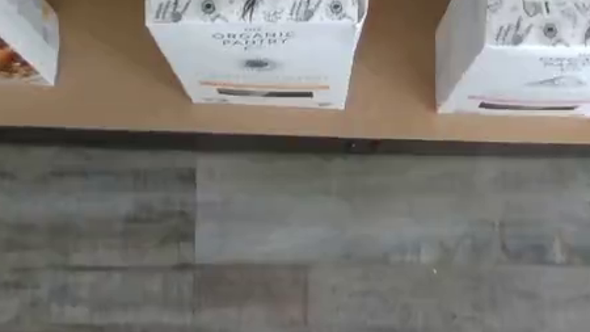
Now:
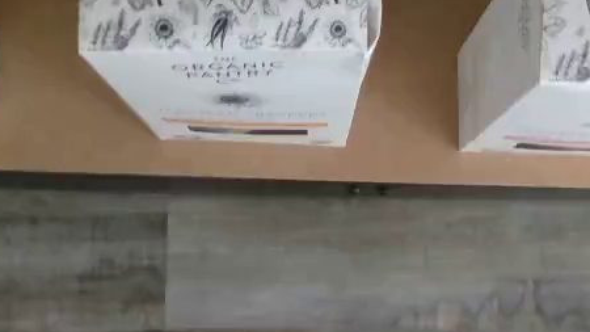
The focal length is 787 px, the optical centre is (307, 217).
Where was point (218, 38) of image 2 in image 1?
[248, 13]
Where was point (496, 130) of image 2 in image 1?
[461, 91]
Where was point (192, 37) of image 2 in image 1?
[228, 12]
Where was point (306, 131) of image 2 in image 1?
[311, 94]
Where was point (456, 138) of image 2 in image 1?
[434, 102]
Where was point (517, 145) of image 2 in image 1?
[480, 104]
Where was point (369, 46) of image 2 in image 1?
[359, 20]
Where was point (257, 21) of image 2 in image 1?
[277, 1]
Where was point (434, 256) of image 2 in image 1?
[418, 203]
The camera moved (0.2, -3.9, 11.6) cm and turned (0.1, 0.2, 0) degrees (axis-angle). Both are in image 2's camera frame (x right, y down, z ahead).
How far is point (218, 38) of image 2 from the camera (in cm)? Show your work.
Match in image 1: (248, 13)
Lens distortion: small
With the camera's turn undone = (248, 13) rotated by (-0.1, -0.2, 0) degrees = (245, 14)
Disparity in x = 245 - 218 = 27 px
Pixels from centre = 245 - 307 = -62 px
Depth = (focal length * move right - pixels from centre * move ahead) / disparity = (787 * 0.2 - (-62) * 11.6) / 27 = (157.4 - (-719.2)) / 27 = 876.6 / 27 = 32.5 cm
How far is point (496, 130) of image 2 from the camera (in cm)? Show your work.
Match in image 1: (461, 91)
Lens distortion: small
With the camera's turn undone = (461, 91) rotated by (-0.1, -0.2, 0) degrees = (458, 92)
Disparity in x = 458 - 496 = -38 px
Pixels from centre = 458 - 307 = 151 px
Depth = (focal length * move right - pixels from centre * move ahead) / disparity = (787 * 0.2 - 151 * 11.6) / (-38) = (157.4 - 1751.6) / (-38) = -1594.2 / (-38) = 42.0 cm
